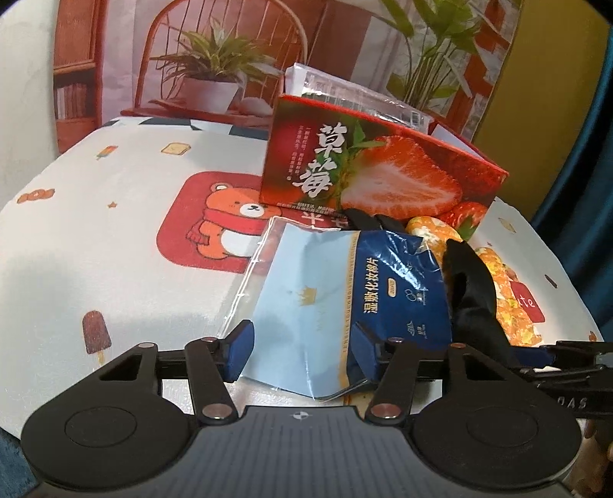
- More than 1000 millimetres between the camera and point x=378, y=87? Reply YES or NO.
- NO
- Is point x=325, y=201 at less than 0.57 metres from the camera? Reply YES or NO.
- YES
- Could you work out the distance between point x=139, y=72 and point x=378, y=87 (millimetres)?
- 575 millimetres
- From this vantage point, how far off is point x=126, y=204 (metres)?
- 0.256 metres
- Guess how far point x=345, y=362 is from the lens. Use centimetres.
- 16.7 centimetres
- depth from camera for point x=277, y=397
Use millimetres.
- 159 millimetres
